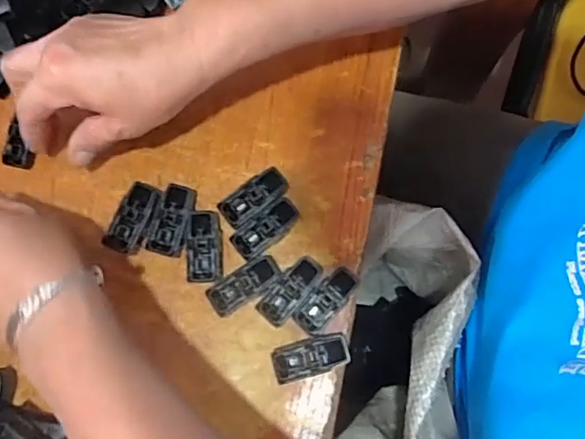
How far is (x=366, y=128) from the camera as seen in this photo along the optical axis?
16.46 inches

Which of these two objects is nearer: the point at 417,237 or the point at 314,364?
the point at 314,364

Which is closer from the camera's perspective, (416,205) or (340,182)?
(340,182)

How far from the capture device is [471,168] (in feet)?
1.652

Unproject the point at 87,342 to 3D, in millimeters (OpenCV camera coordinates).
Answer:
(-103, 62, 286)

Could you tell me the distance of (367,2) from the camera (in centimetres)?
33.9

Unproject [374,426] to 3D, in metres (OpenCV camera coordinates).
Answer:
(0.072, 0.182, 0.491)

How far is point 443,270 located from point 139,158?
0.282 meters

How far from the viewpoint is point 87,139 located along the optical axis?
37.6cm

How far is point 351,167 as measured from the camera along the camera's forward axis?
0.413 meters

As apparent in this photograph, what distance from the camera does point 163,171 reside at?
41.8cm

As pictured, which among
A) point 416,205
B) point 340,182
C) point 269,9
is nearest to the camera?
point 269,9

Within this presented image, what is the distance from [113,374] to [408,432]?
23.0cm

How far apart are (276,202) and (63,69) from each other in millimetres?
155

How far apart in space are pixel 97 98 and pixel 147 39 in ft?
0.151

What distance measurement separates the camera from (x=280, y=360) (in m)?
0.372

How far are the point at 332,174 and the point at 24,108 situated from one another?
20.8 cm

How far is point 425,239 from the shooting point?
478mm

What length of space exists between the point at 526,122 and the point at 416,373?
287 millimetres

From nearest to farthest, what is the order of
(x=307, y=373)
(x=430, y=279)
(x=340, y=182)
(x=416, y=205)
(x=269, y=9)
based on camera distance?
(x=269, y=9), (x=307, y=373), (x=340, y=182), (x=416, y=205), (x=430, y=279)

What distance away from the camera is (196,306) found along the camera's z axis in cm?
39.6

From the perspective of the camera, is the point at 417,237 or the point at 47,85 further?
the point at 417,237

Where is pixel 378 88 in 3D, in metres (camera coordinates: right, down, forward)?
(0.066, -0.100, 0.425)
